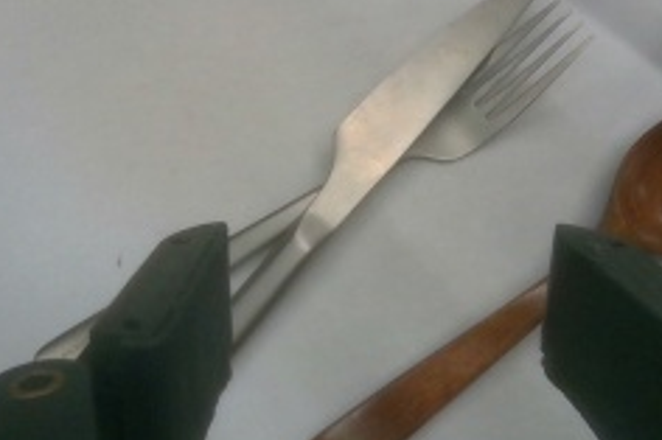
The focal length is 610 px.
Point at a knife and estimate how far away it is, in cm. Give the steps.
Position in the image: (380, 127)
Edge pixels: (346, 118), (397, 162)
Size in the image = √((397 - 346)² + (162 - 118)²) = 67 px
Actual size ≈ 2.1 cm
Distance from the camera = focal length · actual size / size in the image = 610 · 2.1 / 67 = 19.1 cm
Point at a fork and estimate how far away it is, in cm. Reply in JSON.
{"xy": [475, 116], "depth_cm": 19.9}
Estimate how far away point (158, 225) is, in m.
0.189
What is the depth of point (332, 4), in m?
0.218
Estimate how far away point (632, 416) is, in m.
0.078
